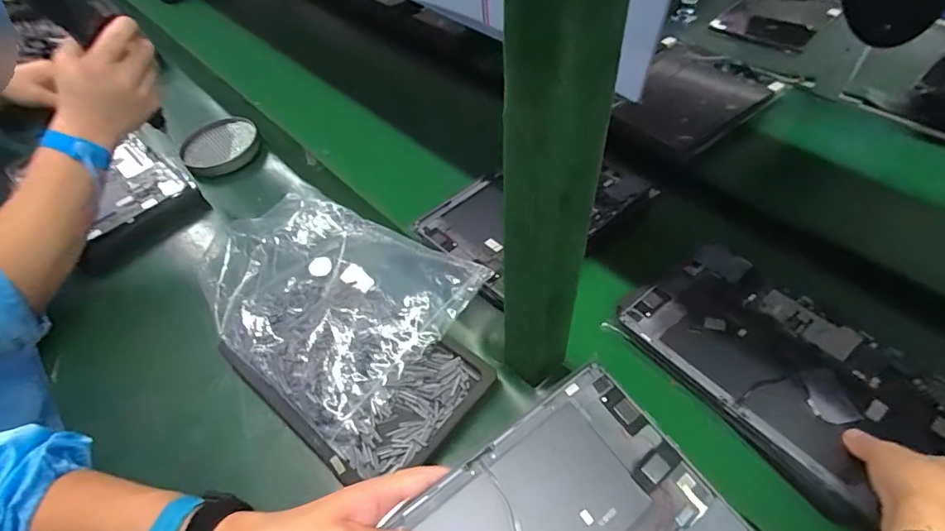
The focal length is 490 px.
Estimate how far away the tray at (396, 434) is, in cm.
46.5
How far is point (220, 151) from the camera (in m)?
0.720
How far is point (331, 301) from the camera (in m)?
0.507
